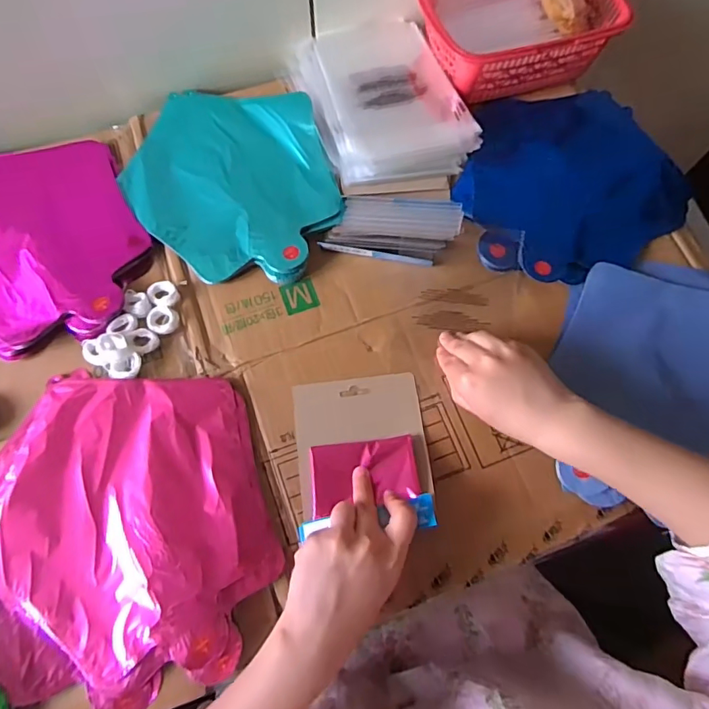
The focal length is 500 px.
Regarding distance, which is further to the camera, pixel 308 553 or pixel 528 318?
pixel 528 318

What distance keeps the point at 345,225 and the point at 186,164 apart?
0.636ft

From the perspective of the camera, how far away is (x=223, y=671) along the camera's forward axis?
15.00 inches

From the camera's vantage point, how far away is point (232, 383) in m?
0.46

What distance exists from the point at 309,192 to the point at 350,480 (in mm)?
294

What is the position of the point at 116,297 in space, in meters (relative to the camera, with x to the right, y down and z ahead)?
(-0.228, -0.055, 0.475)

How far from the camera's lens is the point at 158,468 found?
42.5cm

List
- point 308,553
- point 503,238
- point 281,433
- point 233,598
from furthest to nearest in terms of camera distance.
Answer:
point 503,238, point 281,433, point 233,598, point 308,553

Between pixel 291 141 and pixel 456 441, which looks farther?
pixel 291 141

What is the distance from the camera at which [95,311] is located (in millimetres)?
467

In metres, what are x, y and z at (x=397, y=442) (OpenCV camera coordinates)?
(0.038, 0.078, 0.439)

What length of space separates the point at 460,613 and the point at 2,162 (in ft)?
2.30

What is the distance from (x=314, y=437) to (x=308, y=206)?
234 millimetres

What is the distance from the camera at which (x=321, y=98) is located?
54.9cm

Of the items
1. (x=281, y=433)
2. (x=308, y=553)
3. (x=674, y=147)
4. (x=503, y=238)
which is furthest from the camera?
(x=674, y=147)

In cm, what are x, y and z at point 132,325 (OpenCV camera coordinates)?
(-21.1, -2.7, 47.3)

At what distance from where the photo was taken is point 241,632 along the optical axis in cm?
39.7

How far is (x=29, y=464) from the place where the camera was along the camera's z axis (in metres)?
0.43

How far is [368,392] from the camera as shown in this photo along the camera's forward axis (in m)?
0.46

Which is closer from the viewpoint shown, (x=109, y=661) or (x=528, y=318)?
(x=109, y=661)

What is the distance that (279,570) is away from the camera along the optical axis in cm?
41.1

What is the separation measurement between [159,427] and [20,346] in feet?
0.51

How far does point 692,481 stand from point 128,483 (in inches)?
17.20
